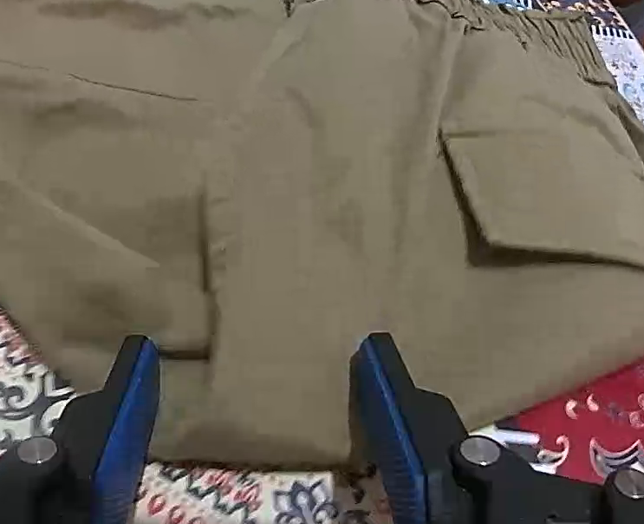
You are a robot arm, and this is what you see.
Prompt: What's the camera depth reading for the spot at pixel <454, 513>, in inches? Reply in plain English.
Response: Close to 2.8 inches.

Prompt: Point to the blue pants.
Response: No blue pants in view, so I can't say.

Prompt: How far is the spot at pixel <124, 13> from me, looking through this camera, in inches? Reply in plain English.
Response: I'd say 6.4 inches.

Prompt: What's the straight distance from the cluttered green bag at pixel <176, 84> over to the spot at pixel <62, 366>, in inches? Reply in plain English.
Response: This photo doesn't show any cluttered green bag.

